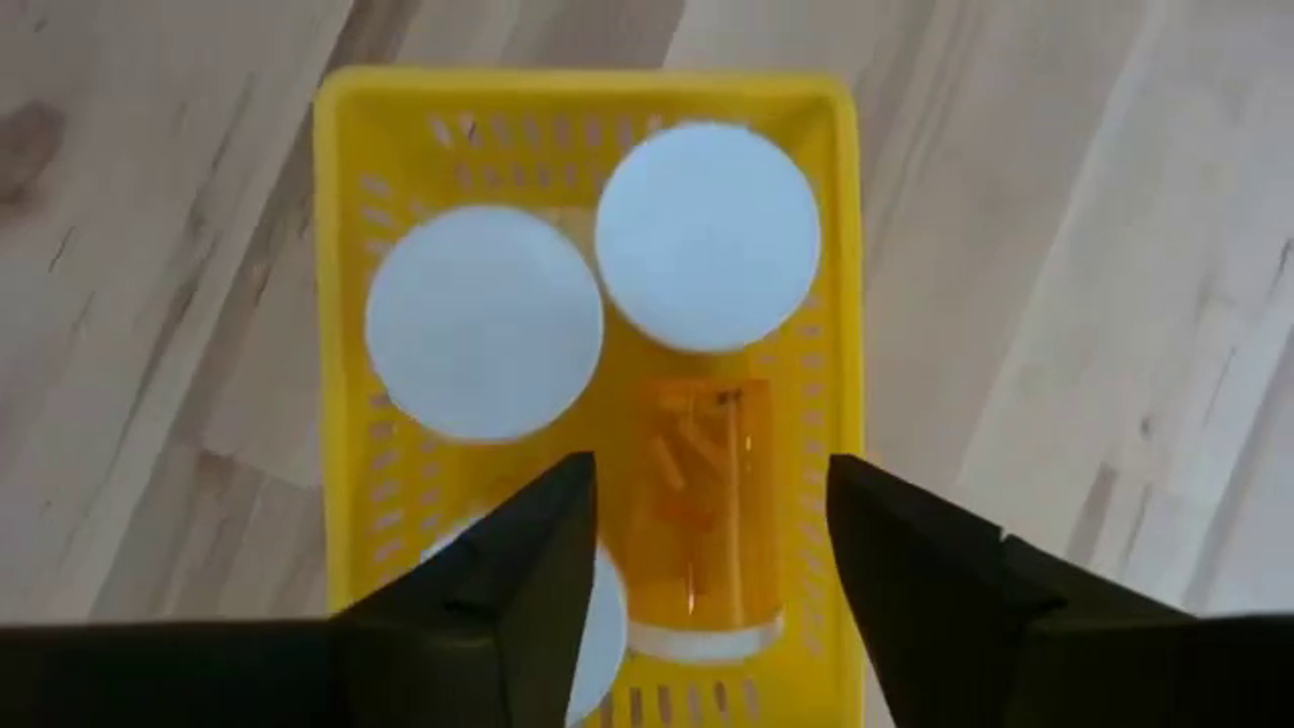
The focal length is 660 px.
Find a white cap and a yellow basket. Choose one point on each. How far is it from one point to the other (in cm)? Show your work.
White cap: at (708, 233), depth ≈ 12.8 cm
Yellow basket: at (437, 140), depth ≈ 14.7 cm
Difference across the image ≈ 6.5 cm
Depth difference = 14.7 - 12.8 = 1.9 cm
Distance = √(difference across the image² + depth difference²) = √(6.5² + 1.9²) = 6.8 cm
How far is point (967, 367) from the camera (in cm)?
20.5
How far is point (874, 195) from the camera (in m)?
0.20
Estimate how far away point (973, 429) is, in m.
0.21
